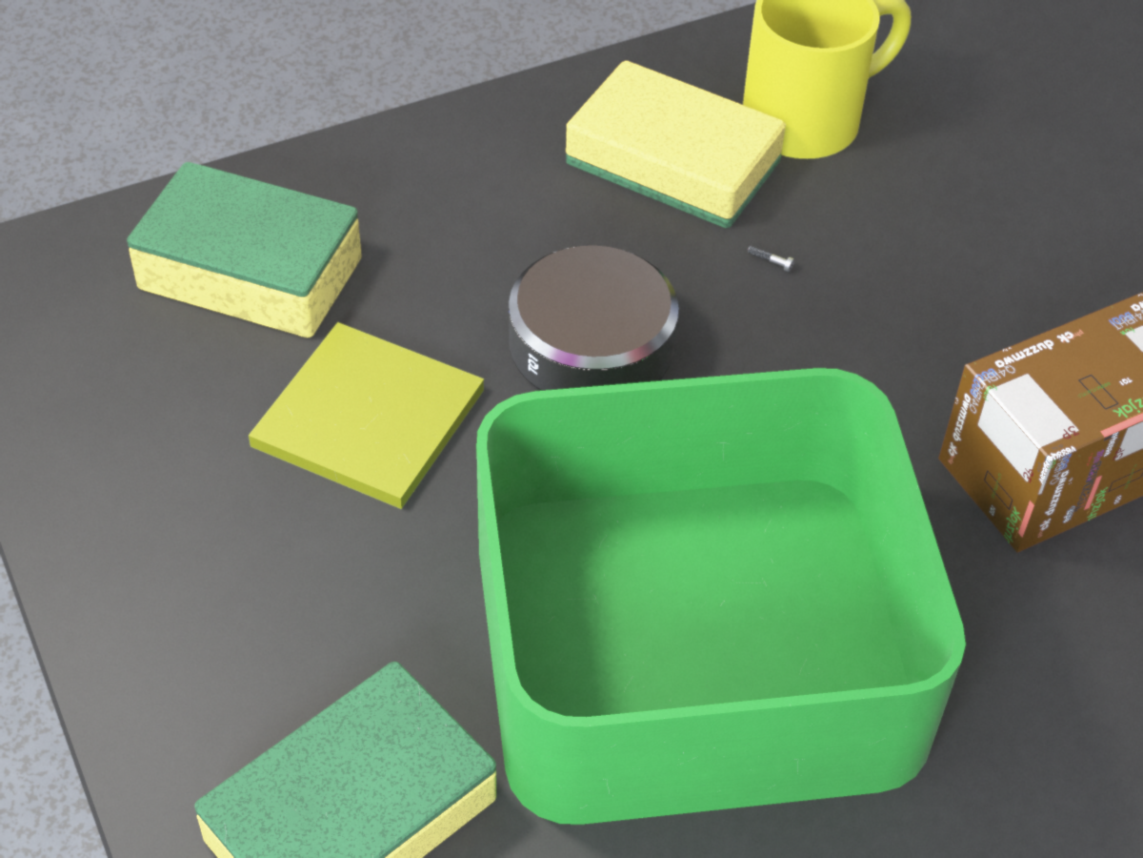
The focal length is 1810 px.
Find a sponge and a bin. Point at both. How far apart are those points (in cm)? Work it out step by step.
Sponge: at (675, 143), depth ~ 99.1 cm
Bin: at (710, 595), depth ~ 83.1 cm
Offset across the image ~ 23.2 cm
Depth offset = 99.1 - 83.1 = 16.0 cm
Distance = sqrt(offset across the image**2 + depth offset**2) = sqrt(23.2**2 + 16.0**2) = 28.2 cm
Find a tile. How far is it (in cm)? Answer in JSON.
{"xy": [368, 415], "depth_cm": 88.8}
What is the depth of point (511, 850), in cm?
75.0
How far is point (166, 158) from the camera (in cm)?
199.6
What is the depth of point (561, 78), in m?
1.069
